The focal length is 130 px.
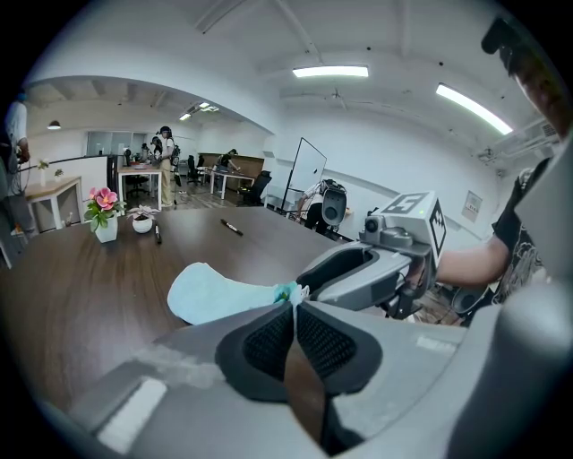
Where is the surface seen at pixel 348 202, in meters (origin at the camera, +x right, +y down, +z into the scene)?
(1.292, -0.702, 2.802)

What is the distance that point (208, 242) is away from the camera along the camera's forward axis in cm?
36.0

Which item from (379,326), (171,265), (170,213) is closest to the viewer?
(379,326)

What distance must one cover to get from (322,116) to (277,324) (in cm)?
373.6

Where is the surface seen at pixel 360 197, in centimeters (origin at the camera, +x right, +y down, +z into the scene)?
(150.8, -78.0, 266.0)

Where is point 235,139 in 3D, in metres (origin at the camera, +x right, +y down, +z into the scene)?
(-1.748, -3.050, 3.656)

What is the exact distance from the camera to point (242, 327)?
0.206 ft

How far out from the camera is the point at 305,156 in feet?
7.01

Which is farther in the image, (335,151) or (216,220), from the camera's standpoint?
(335,151)

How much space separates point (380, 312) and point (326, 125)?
3.51 metres

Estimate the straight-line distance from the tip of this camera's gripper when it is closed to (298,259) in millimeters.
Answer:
311

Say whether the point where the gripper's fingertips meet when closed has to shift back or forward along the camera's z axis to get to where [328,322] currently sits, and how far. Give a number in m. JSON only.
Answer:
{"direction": "back", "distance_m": 0.039}

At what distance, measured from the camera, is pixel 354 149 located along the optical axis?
7.875ft

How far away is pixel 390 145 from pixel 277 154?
2.66 meters

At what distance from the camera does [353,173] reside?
100.61 inches

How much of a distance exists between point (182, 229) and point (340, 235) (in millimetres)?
3094

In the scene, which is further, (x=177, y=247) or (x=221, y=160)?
(x=221, y=160)

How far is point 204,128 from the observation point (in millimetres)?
3985

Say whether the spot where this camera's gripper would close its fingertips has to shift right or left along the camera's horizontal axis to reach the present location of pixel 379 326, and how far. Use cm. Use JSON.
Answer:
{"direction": "right", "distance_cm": 3.9}

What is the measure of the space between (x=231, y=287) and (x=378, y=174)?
3.11 meters

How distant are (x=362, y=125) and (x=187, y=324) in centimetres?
355.6

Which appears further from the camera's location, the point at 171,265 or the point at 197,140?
the point at 197,140

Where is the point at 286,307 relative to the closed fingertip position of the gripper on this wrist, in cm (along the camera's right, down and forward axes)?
(-1.1, 0.3, -1.5)

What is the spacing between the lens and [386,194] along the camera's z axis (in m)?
2.38

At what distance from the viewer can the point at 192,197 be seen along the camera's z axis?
2.87m

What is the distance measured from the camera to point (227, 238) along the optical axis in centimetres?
41.6

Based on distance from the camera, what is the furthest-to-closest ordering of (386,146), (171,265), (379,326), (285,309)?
(386,146)
(171,265)
(285,309)
(379,326)
